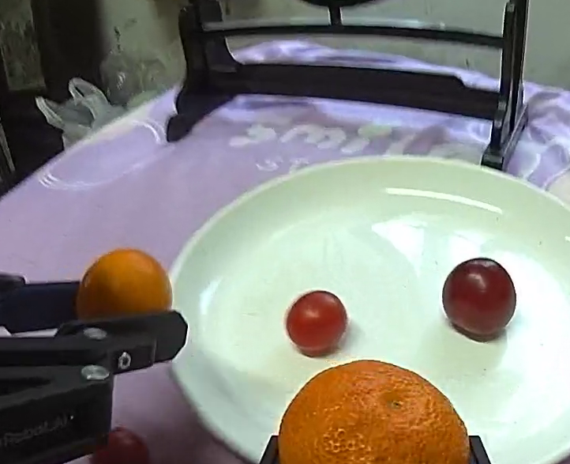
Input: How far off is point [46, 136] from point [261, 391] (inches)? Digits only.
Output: 65.4
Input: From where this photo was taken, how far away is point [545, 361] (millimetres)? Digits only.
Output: 214
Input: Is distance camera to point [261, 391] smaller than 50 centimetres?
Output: yes
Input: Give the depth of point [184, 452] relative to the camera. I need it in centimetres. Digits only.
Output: 21.6
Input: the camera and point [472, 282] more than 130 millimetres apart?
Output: yes
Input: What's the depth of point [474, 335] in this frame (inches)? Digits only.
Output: 9.4
